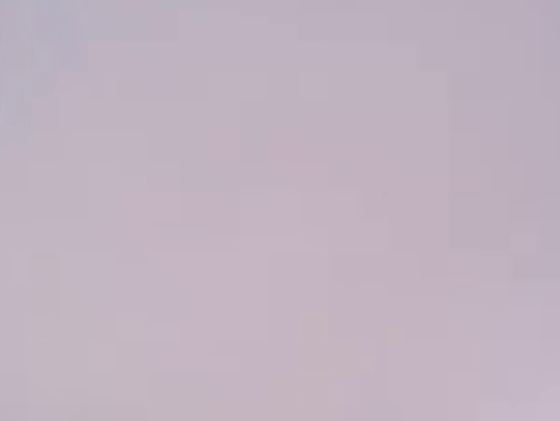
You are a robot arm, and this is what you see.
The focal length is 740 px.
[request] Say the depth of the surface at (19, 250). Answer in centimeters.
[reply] Close to 32.0cm.
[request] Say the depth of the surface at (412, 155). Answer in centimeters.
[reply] Close to 29.1cm.
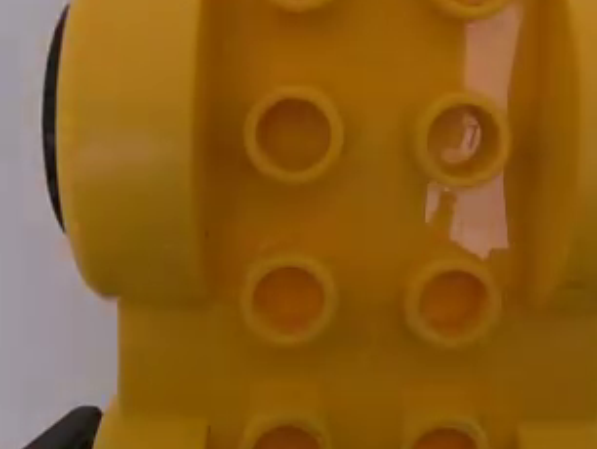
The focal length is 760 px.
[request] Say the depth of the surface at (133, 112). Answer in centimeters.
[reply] Close to 6.5cm.
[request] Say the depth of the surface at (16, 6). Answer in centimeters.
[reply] Close to 20.2cm.
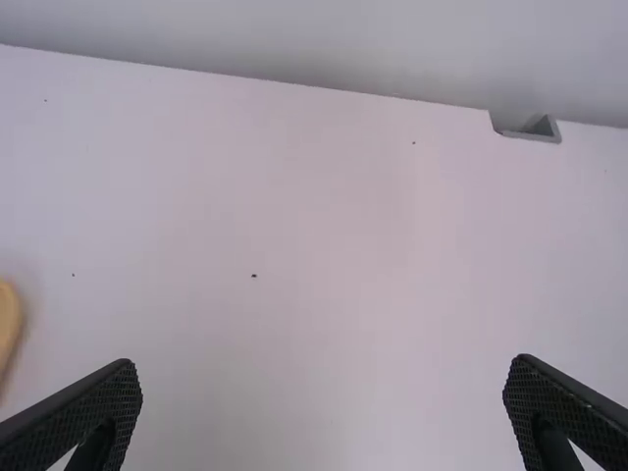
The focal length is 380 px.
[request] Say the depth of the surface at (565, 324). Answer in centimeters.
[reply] Close to 26.0cm.
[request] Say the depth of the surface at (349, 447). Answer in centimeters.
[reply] Close to 20.4cm.
